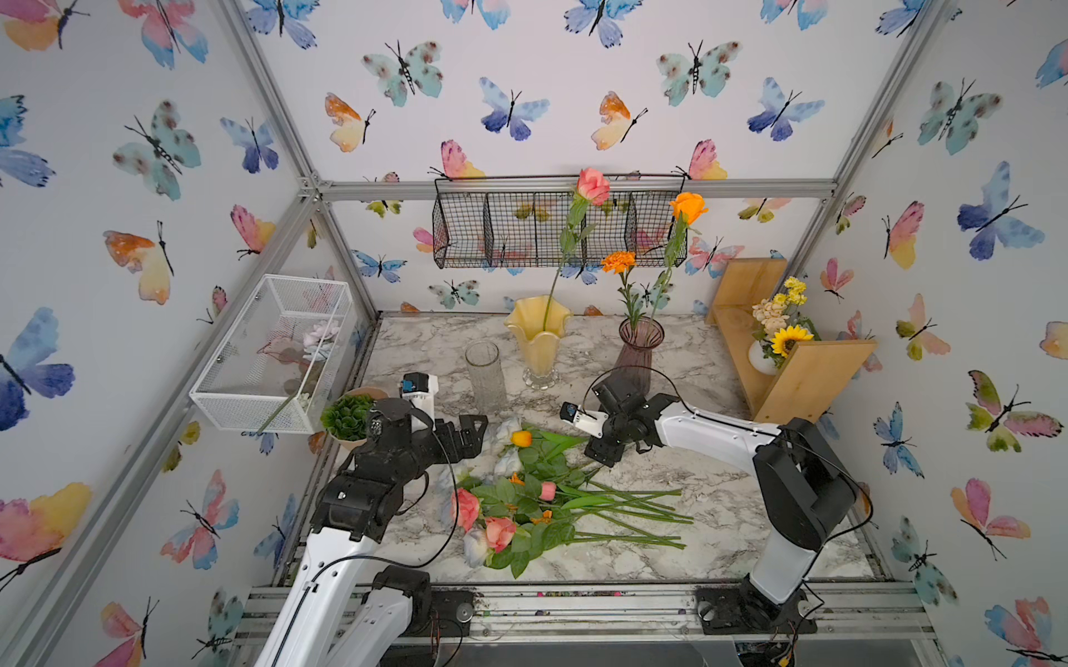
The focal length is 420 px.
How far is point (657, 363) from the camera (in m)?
1.128
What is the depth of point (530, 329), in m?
0.995
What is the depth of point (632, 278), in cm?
87.4
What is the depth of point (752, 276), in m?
1.080
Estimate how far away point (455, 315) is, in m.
1.259
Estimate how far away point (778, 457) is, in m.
0.485
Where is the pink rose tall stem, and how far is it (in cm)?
(594, 188), 81.2 cm
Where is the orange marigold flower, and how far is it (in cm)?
(619, 262), 84.3 cm
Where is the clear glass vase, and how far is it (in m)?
(483, 357), 0.951 m
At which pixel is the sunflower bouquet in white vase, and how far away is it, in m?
(777, 332), 0.837 m
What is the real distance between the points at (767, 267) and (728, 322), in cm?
16.5
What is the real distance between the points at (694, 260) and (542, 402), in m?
0.555
